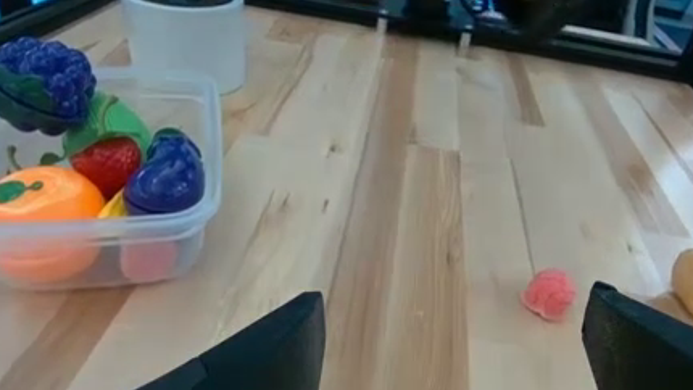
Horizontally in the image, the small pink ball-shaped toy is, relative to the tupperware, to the right.
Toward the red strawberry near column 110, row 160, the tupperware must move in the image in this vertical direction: up.
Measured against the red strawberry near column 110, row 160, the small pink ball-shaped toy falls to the right in the image.
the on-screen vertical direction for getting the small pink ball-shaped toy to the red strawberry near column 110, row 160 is up
